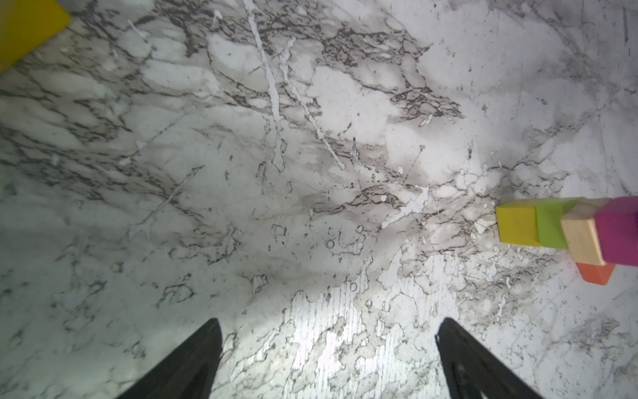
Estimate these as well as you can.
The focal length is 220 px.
**Question:** For the TCP to reach the lime cube at (x=552, y=224), what translation is needed in the TCP frame?
**Answer:** Shift 15.7cm right, 0.7cm up and 6.9cm forward.

**Question:** The yellow cube at (x=516, y=223) sideways from the fingers: how far?
**Answer:** 15.1cm right or so.

**Question:** How far is the yellow cube at (x=516, y=223) beyond where the jaws currently end, along the gripper axis?
**Answer:** 8.9cm along the approach axis.

